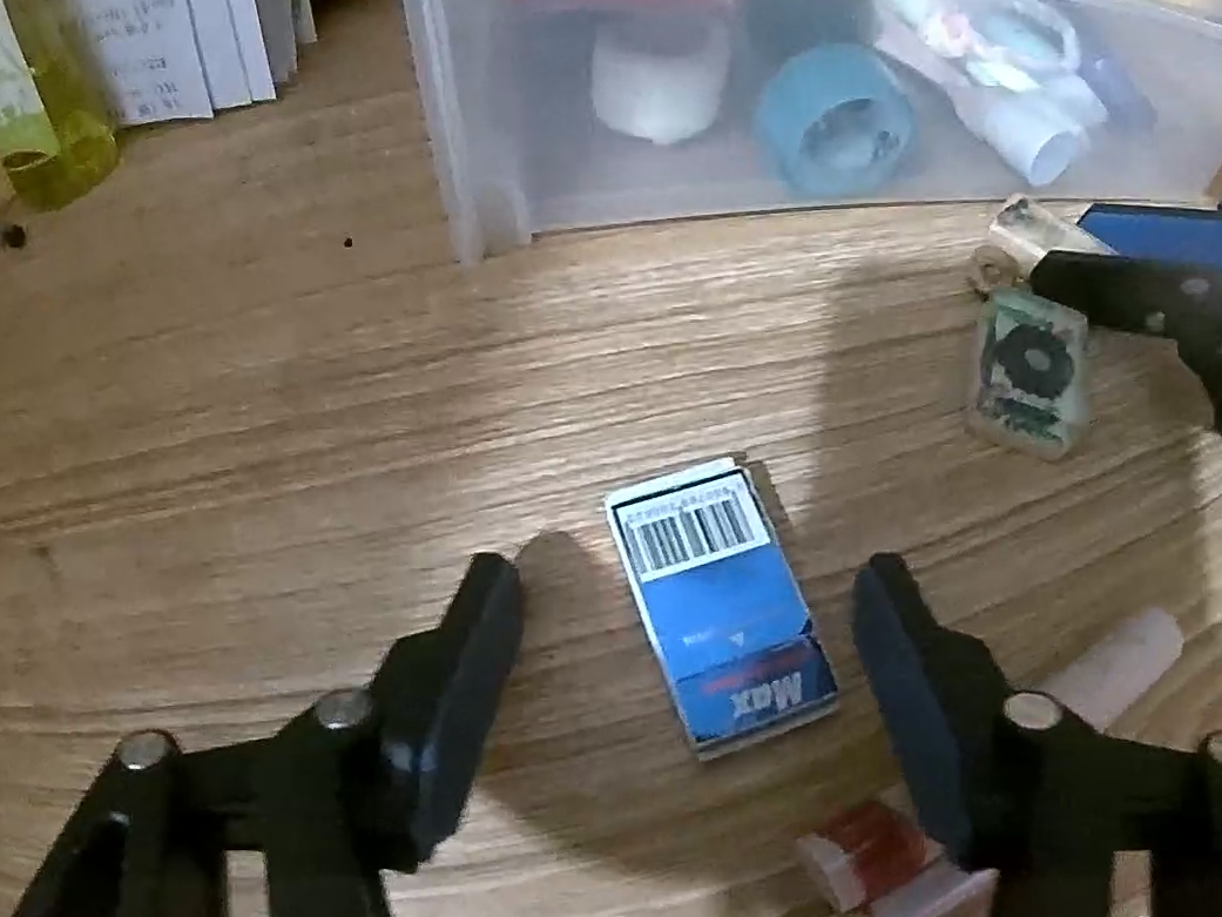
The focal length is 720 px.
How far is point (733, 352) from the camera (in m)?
0.161
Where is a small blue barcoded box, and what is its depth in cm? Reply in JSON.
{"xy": [726, 617], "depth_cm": 11.9}
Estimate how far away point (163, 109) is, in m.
0.198
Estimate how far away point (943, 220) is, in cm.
19.3
